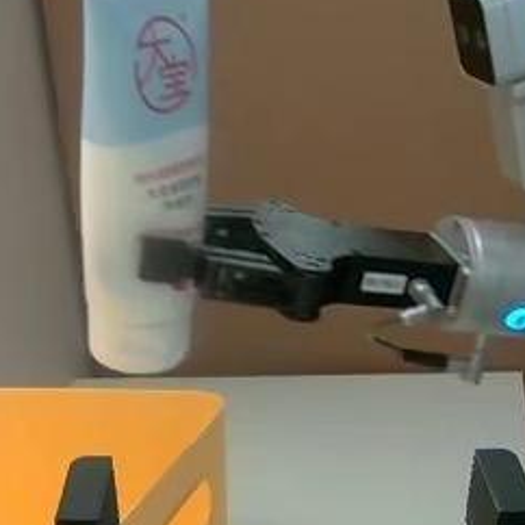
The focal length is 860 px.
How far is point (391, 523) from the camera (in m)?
0.604
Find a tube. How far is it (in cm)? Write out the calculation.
Location: (144, 131)
Opposite edges: (80, 165), (204, 167)
Apparent size = √((204 − 80)² + (167 − 165)²) = 124 px
Physical size ≈ 5.1 cm
Depth = focal length × physical size / apparent size = 860 × 5.1 / 124 = 35.4 cm
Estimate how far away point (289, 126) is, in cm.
85.2
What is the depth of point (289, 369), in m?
0.938
